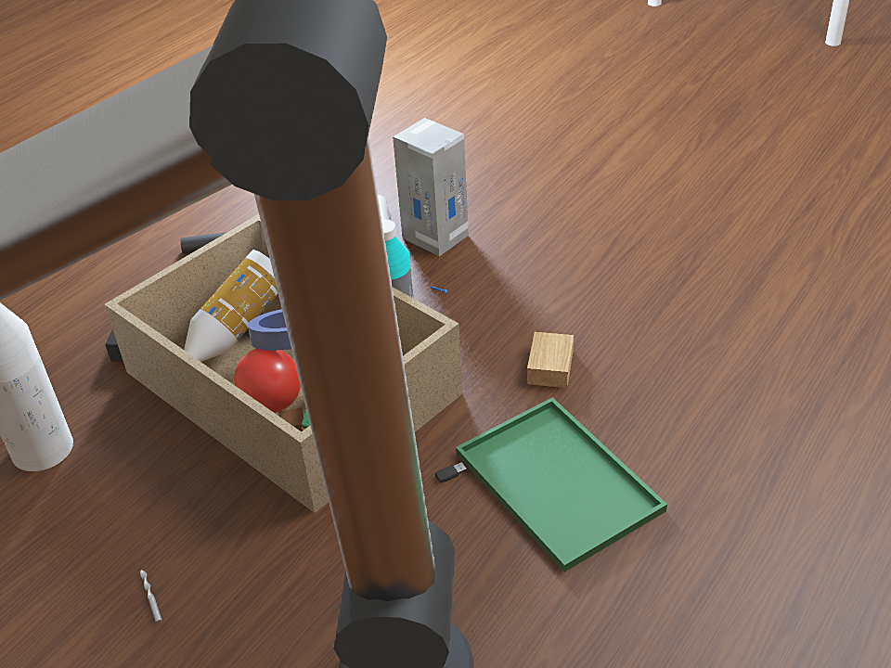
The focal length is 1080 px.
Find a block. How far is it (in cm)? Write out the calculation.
Position in the image: (550, 359)
Edge pixels: (529, 357), (571, 362)
Size in the image = sqrt((571 - 529)^2 + (362 - 357)^2) = 42 px
Actual size: about 5.4 cm
Depth = focal length * actual size / size in the image = 1080 * 5.4 / 42 = 138.9 cm
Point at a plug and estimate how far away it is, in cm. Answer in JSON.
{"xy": [450, 472], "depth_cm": 128.7}
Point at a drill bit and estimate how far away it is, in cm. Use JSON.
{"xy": [151, 598], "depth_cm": 117.3}
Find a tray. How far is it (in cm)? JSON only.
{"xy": [561, 482], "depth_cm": 127.3}
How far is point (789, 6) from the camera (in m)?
2.22
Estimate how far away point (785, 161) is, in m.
1.78
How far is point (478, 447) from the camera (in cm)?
132.2
